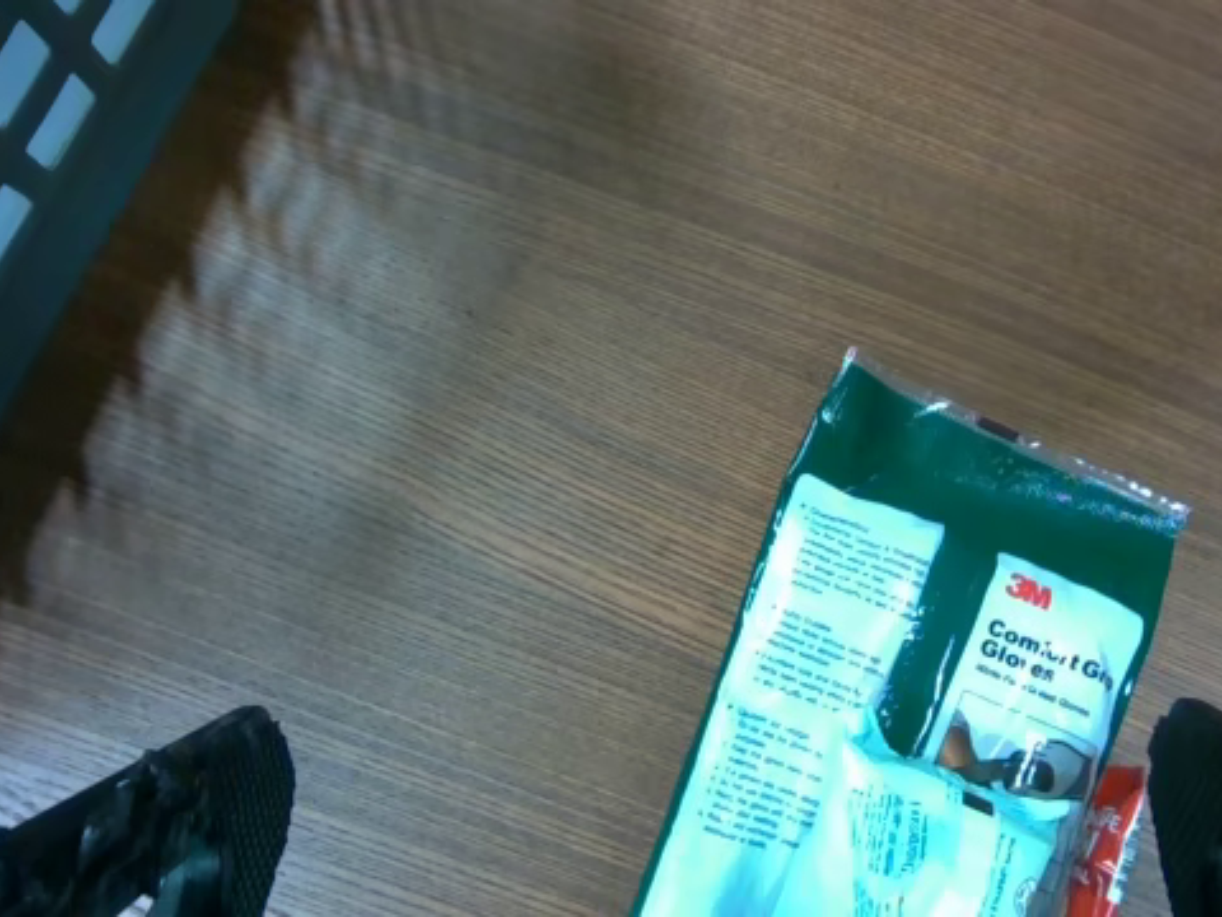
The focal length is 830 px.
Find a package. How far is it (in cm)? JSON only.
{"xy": [955, 594], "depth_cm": 26.9}
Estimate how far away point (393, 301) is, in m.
0.286
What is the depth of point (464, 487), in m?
0.277
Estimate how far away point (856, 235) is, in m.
0.305
